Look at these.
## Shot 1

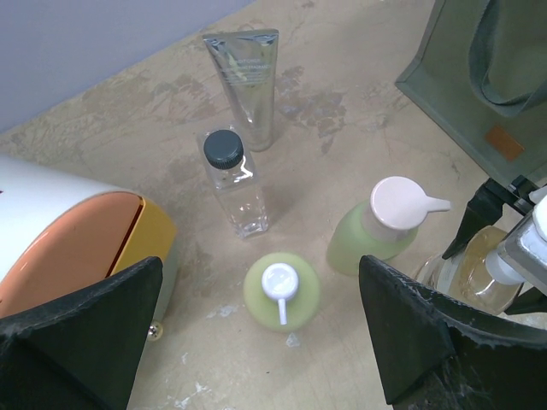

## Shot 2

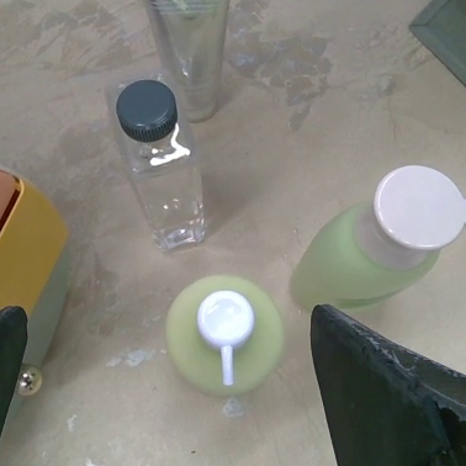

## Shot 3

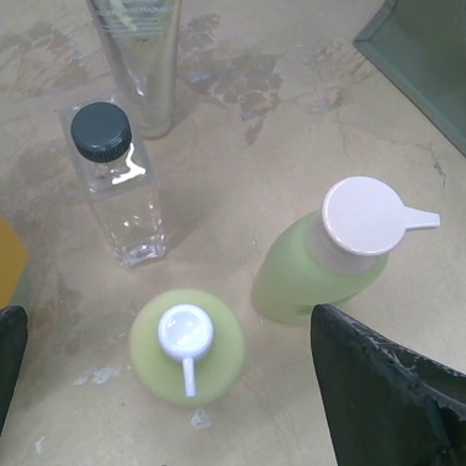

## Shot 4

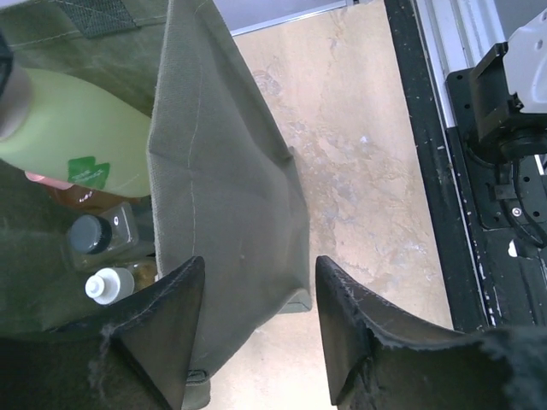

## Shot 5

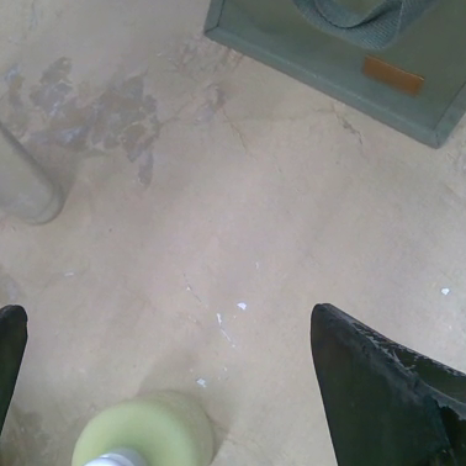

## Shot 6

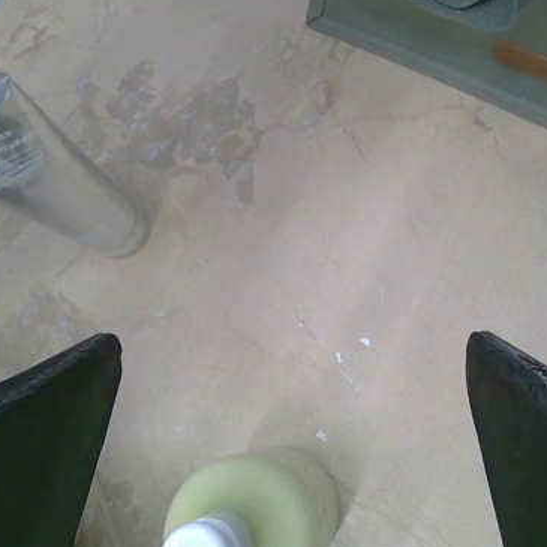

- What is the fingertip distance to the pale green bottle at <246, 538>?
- 6.0 in
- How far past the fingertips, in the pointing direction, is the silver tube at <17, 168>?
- 6.9 in
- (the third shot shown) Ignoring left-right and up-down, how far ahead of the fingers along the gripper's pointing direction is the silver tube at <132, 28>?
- 10.8 in
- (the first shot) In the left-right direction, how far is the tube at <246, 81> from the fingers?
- 1.0 in to the left
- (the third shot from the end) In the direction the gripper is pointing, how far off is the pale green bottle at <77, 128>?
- 3.6 in
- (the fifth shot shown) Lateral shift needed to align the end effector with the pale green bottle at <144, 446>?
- 0.8 in to the left
